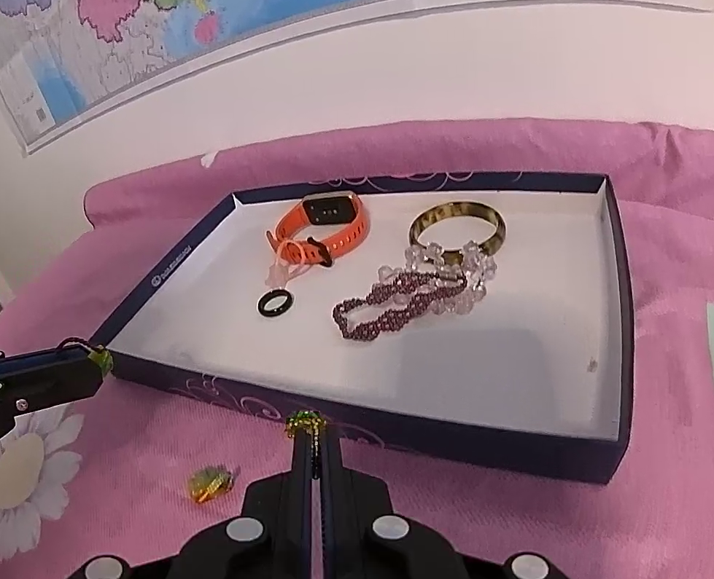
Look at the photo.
distance camera to the shallow navy box seen at (x=619, y=339) (mm) ... 173
front-most of the point at (x=14, y=269), the point at (x=516, y=576) ... point at (x=516, y=576)
straight-line distance the shallow navy box seen at (x=619, y=339) to the point at (x=251, y=399) (mm) ... 170
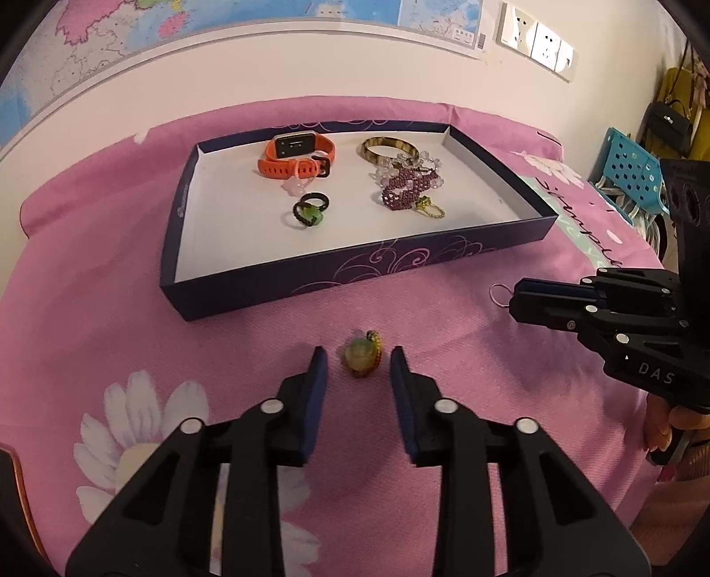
distance camera to the point at (x=338, y=439) (mm) ... 106
front-most of the navy tray seen at (x=310, y=284), the point at (x=213, y=88) ... navy tray seen at (x=310, y=284)
straight-line distance the point at (x=338, y=439) to the navy tray seen at (x=310, y=284) (mm) ... 80
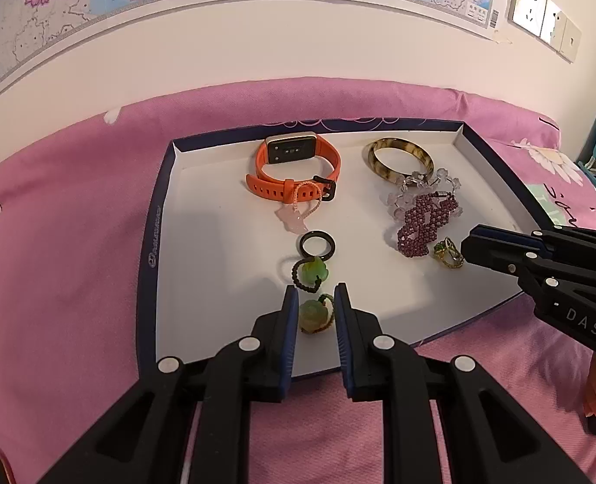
distance camera to the point at (x=334, y=213) (mm) ... 185
front-most of the orange watch seen at (x=293, y=162), the pale green pendant seen at (x=314, y=316) ... pale green pendant
straight-line distance the pale green pendant seen at (x=314, y=316) to the orange watch seen at (x=293, y=162) (mm) ... 134
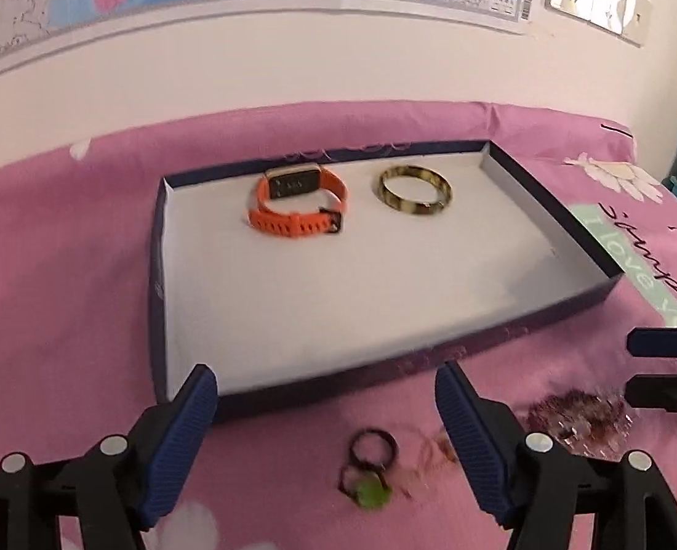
distance camera to the point at (x=573, y=75) (mm) ... 396
front-most of the shallow dark-blue box seen at (x=161, y=303), the point at (x=51, y=184) ... shallow dark-blue box seen at (x=161, y=303)
straight-line distance the shallow dark-blue box seen at (x=161, y=303) to the point at (x=184, y=189) (mm) ... 118
